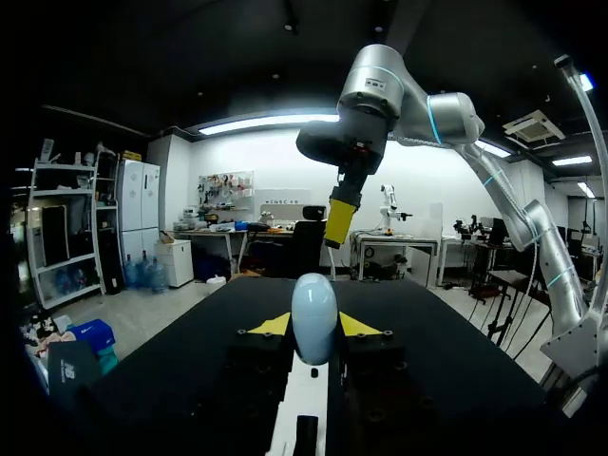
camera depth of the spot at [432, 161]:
2.9 m
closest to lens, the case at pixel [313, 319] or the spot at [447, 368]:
the case at pixel [313, 319]
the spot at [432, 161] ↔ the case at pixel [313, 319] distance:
3.7 m
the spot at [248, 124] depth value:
2.7 m
